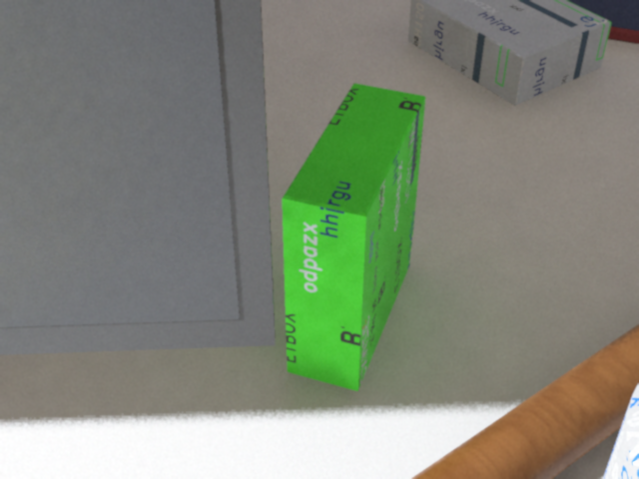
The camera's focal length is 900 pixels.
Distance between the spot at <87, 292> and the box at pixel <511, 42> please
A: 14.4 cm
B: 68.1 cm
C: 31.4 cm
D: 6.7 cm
C
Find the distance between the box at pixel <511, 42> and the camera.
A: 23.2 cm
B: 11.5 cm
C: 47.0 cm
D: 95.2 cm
C
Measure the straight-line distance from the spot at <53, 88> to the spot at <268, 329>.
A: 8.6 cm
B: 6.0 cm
A
